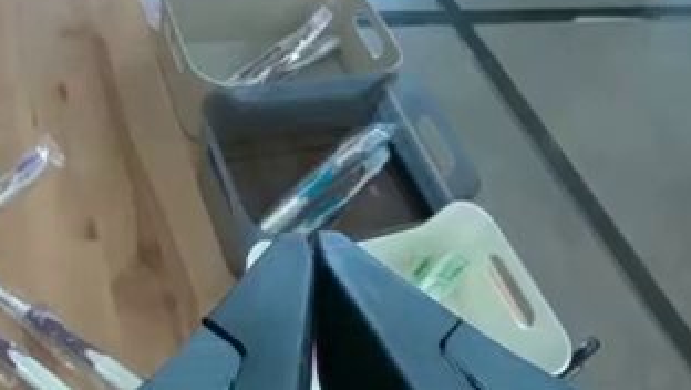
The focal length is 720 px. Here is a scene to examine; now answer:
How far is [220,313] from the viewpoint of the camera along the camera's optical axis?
77 mm

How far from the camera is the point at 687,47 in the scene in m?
2.670

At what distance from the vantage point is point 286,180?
0.609m

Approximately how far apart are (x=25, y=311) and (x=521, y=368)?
0.465 meters

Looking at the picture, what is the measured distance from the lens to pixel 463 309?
57.5 centimetres

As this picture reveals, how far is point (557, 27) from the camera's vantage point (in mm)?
2513

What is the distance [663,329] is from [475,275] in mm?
1415

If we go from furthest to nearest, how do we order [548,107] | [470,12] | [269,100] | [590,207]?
1. [470,12]
2. [548,107]
3. [590,207]
4. [269,100]

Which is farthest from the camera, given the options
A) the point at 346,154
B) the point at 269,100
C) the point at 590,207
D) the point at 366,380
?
the point at 590,207

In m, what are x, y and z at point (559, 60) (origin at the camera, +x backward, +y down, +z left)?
(-2.379, -0.433, -0.675)

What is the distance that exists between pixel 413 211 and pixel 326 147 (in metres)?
0.093

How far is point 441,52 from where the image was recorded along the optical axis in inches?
87.73

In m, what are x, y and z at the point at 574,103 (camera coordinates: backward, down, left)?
(-2.268, -0.283, -0.686)

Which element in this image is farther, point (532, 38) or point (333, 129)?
point (532, 38)

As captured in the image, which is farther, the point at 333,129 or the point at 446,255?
the point at 333,129

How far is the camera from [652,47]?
260.3 centimetres

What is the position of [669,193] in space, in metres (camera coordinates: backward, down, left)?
(-2.129, -0.008, -0.894)

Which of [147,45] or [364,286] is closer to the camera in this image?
[364,286]

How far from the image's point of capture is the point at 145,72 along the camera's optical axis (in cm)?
64.0

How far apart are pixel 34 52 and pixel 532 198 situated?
154.2 cm

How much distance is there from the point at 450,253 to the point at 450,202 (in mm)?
44

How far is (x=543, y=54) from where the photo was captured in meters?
2.381

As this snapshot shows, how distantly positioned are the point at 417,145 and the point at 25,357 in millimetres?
348
